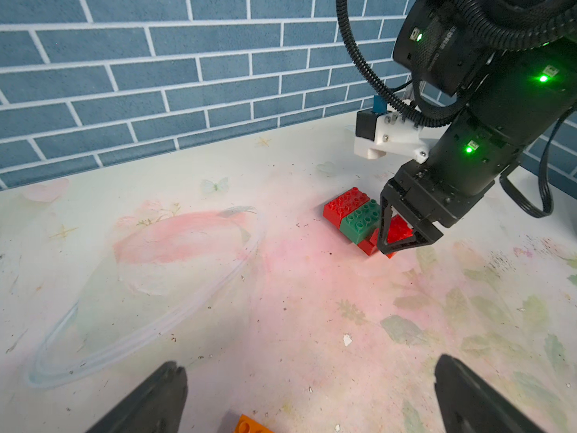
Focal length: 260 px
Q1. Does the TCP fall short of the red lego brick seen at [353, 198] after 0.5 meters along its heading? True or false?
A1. false

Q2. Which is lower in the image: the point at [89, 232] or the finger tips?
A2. the finger tips

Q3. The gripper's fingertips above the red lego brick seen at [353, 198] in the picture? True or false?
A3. false

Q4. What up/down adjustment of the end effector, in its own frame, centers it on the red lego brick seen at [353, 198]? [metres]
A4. 0.063 down

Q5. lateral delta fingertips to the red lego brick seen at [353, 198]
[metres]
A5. 0.061 to the right

